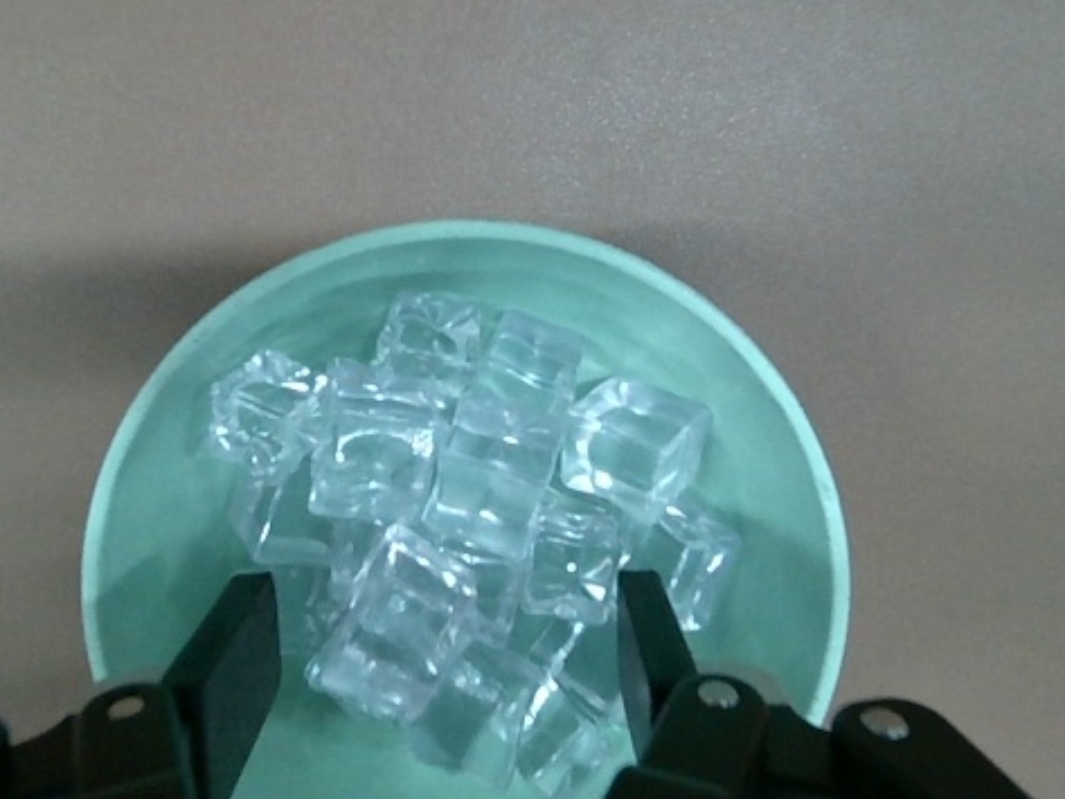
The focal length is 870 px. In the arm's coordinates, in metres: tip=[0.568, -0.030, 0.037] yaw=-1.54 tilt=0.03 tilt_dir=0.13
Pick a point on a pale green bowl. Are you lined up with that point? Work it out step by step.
Pale green bowl: pixel (160, 550)
Spot straight below the gripper: (449, 577)
Gap right in the picture ~ -0.055 m
Gap up in the picture ~ 0.011 m
Picture right, in the arm's axes = (cos(yaw), sin(yaw)) = (cos(-1.54), sin(-1.54)) = (0.031, -1.000)
Picture up, in the arm's axes = (-sin(yaw), cos(yaw)) = (1.000, 0.031)
Move = gap right * picture right + gap up * picture up = -0.055 * (0.031, -1.000) + 0.011 * (1.000, 0.031) = (0.009, 0.055) m
Target = tip + move = (0.568, -0.030) + (0.009, 0.055) = (0.577, 0.025) m
Distance to move = sqrt(0.009**2 + 0.055**2) = 0.056 m
Lined up (within 0.02 m)? 0.056 >= 0.02, so no
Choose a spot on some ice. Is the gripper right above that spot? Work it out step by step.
Ice: pixel (636, 435)
Spot straight below the gripper: (449, 577)
Gap right in the picture ~ 0.039 m
Gap up in the picture ~ 0.029 m
Picture right, in the arm's axes = (cos(yaw), sin(yaw)) = (cos(-1.54), sin(-1.54)) = (0.031, -1.000)
Picture up, in the arm's axes = (-sin(yaw), cos(yaw)) = (1.000, 0.031)
Move = gap right * picture right + gap up * picture up = 0.039 * (0.031, -1.000) + 0.029 * (1.000, 0.031) = (0.030, -0.038) m
Target = tip + move = (0.568, -0.030) + (0.030, -0.038) = (0.598, -0.068) m
Distance to move = sqrt(0.030**2 + (-0.038)**2) = 0.048 m
Lined up (within 0.02 m)? 0.048 >= 0.02, so no
